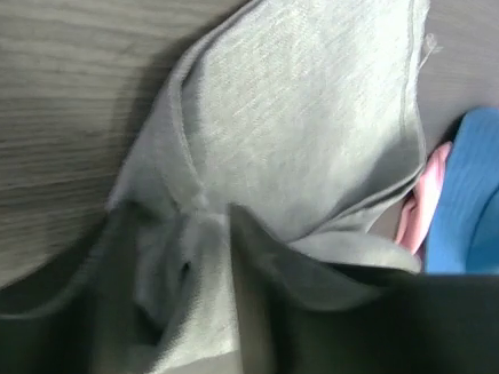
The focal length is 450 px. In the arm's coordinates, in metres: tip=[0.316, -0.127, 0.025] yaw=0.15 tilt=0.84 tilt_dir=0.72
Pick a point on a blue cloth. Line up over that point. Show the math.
Blue cloth: pixel (494, 221)
Going straight down, the gripper lands at: (166, 201)
Error right in the image ≈ 0.327 m
Error up in the image ≈ -0.140 m
Image right, in the arm's axes = (cos(yaw), sin(yaw)) = (cos(0.15), sin(0.15)) = (0.989, 0.149)
Image up, in the arm's axes = (-sin(yaw), cos(yaw)) = (-0.149, 0.989)
Move = error right × image right + error up × image up = 0.327 × (0.989, 0.149) + (-0.140) × (-0.149, 0.989) = (0.344, -0.090) m
Goal = tip + move = (0.316, -0.127) + (0.344, -0.090) = (0.660, -0.217) m
Length of the move = √(0.344² + (-0.090)²) = 0.356 m
Lined up before moving (within 0.02 m)? 0.356 ≥ 0.02, so no
